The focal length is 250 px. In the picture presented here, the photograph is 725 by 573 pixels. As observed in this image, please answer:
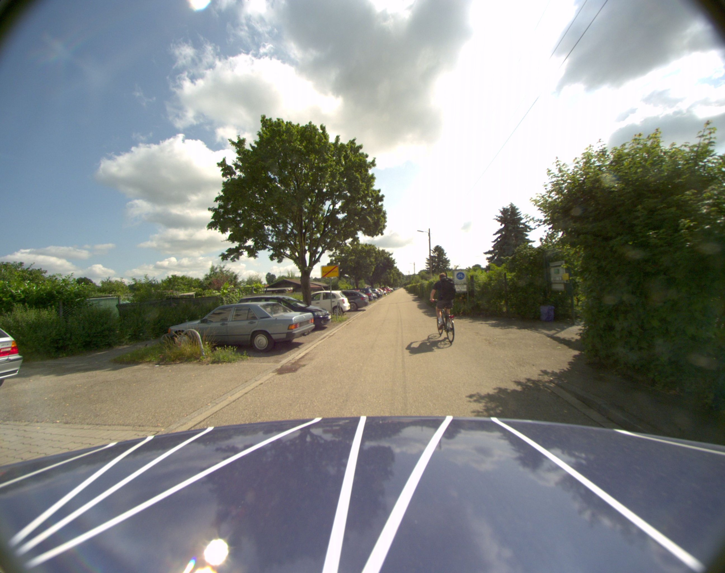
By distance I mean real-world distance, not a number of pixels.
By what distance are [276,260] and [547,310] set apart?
46.6 feet

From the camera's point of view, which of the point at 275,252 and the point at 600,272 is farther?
the point at 275,252

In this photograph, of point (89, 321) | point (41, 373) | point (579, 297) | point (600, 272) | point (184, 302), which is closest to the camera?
point (600, 272)

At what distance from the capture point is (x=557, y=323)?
28.3 feet

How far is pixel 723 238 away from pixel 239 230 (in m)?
13.4

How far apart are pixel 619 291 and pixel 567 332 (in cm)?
467

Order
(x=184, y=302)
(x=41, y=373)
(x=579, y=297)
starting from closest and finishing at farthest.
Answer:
(x=579, y=297), (x=41, y=373), (x=184, y=302)

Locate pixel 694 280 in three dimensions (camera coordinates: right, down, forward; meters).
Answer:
(3.56, -0.09, 2.74)

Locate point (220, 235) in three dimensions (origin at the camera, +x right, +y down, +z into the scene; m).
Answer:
(-6.51, -2.46, 11.54)

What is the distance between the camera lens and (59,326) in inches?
289

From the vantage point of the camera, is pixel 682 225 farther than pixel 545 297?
No

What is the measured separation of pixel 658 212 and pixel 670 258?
25.6 inches

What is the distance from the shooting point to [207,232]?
1130 centimetres

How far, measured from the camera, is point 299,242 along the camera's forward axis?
15.0m

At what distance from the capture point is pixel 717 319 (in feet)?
8.58

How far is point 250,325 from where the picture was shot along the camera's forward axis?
24.9 ft

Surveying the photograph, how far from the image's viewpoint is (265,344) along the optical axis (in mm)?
6900

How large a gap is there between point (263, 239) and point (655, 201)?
13.3 metres

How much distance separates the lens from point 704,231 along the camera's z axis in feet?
7.89

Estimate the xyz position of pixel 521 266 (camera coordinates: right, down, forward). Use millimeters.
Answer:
(5888, -861, 9527)

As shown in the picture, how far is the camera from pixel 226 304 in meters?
15.0

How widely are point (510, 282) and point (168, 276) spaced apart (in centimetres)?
5278

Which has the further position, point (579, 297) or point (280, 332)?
point (280, 332)
